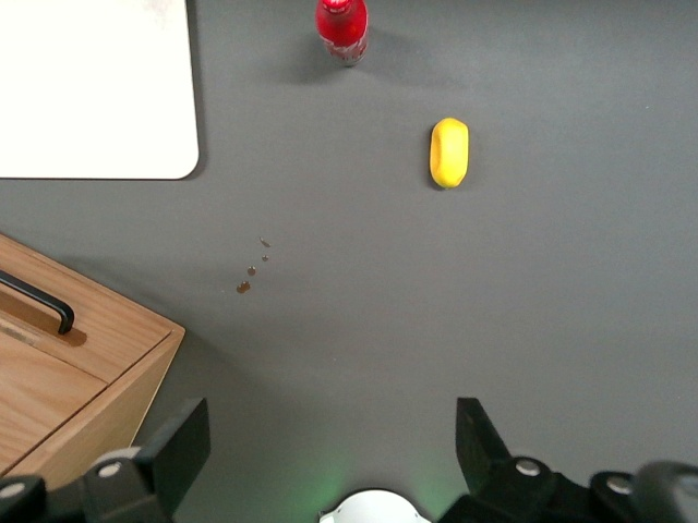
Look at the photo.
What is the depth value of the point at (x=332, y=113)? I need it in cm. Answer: about 53.0 centimeters
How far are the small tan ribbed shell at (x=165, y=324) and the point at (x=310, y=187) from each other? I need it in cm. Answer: I can't tell, because I don't see any small tan ribbed shell.
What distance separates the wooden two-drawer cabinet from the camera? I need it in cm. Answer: about 43.1 centimeters
